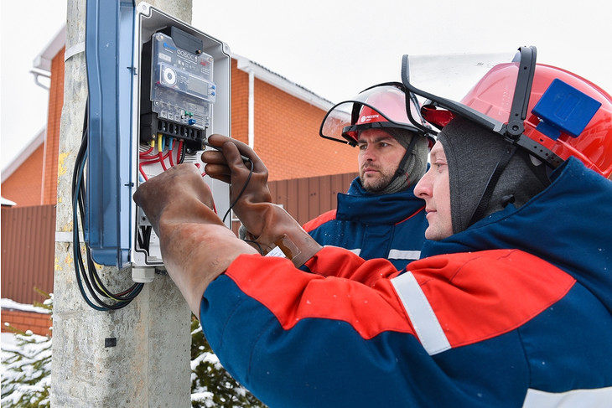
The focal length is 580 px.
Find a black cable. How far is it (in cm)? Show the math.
Location: (78, 257)
Opposite edges: (86, 101), (103, 309)
Apparent size = √((103 - 86)² + (309 - 101)²) = 209 px
True size ≈ 39.6 cm
Depth = focal length · true size / apparent size = 580 · 39.6 / 209 = 109.9 cm
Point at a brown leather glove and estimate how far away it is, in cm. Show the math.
Location: (189, 229)
Opposite edges: (165, 171), (199, 313)
Apparent size = √((199 - 165)² + (313 - 171)²) = 146 px
True size ≈ 22.2 cm
Depth = focal length · true size / apparent size = 580 · 22.2 / 146 = 88.2 cm
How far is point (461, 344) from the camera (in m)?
0.726
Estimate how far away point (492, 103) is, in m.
0.902
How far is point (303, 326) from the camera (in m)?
0.738
